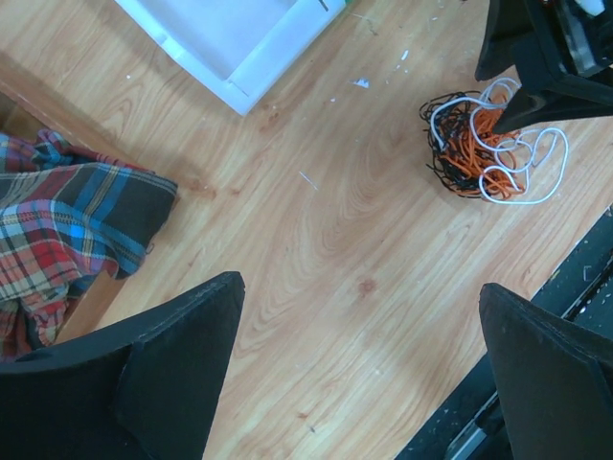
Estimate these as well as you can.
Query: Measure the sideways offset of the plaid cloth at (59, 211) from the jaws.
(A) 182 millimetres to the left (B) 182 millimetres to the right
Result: A
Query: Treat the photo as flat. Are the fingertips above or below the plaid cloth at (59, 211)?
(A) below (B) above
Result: A
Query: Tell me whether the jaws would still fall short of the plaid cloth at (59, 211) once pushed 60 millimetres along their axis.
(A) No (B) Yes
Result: B
